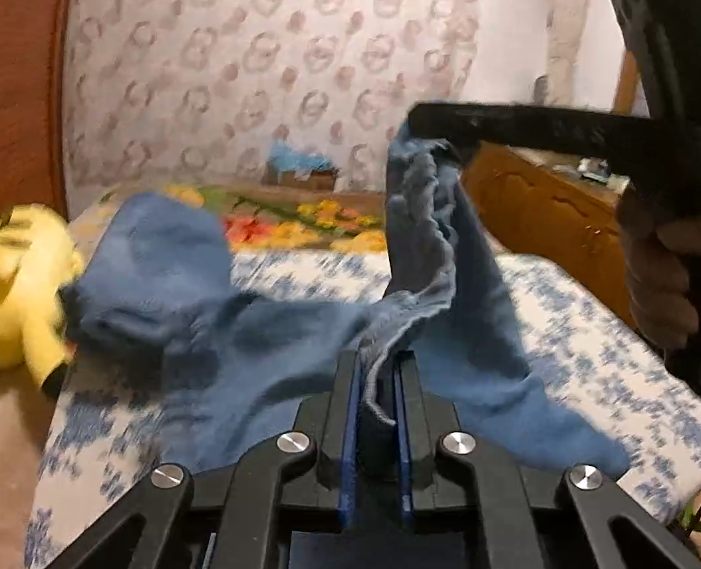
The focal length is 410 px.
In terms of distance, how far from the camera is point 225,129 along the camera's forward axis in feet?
6.30

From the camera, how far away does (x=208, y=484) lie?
0.07 m

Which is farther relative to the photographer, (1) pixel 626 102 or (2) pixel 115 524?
(1) pixel 626 102

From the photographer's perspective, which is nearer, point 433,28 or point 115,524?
point 115,524

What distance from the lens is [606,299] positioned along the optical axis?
1388mm

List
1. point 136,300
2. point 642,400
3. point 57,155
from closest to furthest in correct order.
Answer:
point 136,300
point 642,400
point 57,155

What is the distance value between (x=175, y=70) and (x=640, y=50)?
2096 mm

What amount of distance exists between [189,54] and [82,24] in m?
0.65

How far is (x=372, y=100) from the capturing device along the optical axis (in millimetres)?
2024

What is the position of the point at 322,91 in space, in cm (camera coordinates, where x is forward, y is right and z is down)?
(195.2, -15.7, -99.1)

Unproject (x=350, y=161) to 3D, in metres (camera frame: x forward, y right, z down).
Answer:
(2.163, -0.003, -0.664)

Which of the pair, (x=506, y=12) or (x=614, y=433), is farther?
(x=506, y=12)

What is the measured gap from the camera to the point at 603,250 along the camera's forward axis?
1397mm

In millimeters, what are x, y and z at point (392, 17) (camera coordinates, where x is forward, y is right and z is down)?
(1809, 201, -1389)

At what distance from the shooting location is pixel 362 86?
1981mm

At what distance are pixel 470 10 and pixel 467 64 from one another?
0.33 meters

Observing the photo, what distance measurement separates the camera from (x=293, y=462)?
0.07 meters

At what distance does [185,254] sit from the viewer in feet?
1.38

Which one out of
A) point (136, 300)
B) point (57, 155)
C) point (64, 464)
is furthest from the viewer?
point (57, 155)

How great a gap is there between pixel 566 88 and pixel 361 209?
1416 mm

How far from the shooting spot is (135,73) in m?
1.65

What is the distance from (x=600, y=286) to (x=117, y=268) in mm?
1615

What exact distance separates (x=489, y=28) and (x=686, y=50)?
2.39 m
